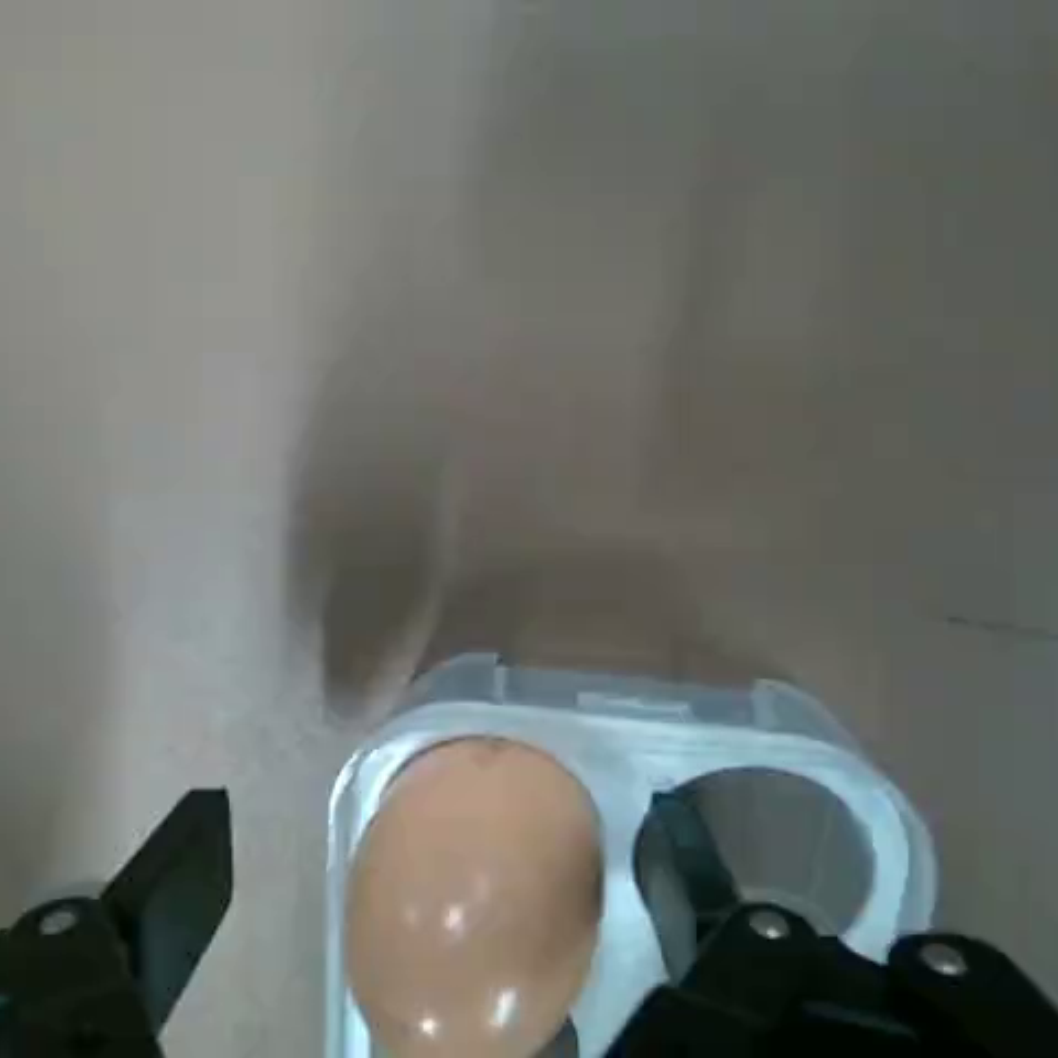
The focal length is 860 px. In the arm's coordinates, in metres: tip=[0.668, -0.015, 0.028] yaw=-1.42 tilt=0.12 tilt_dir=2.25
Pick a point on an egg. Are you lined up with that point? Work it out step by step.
Egg: at (466, 904)
Where the gripper would land: (443, 818)
Offset right in the picture ≈ 0.009 m
Offset up in the picture ≈ 0.005 m (measured parallel to the ground, though from here the point appears below the landing spot)
Picture right, in the arm's axes = (cos(yaw), sin(yaw)) = (cos(-1.42), sin(-1.42)) = (0.150, -0.989)
Picture up, in the arm's axes = (-sin(yaw), cos(yaw)) = (0.989, 0.150)
Move = offset right × picture right + offset up × picture up = 0.009 × (0.150, -0.989) + 0.005 × (0.989, 0.150) = (0.006, -0.008) m
Target = tip + move = (0.668, -0.015) + (0.006, -0.008) = (0.674, -0.023) m
Length of the move = √(0.006² + (-0.008)²) = 0.010 m
Lined up (within 0.02 m)? 0.010 < 0.02, so yes
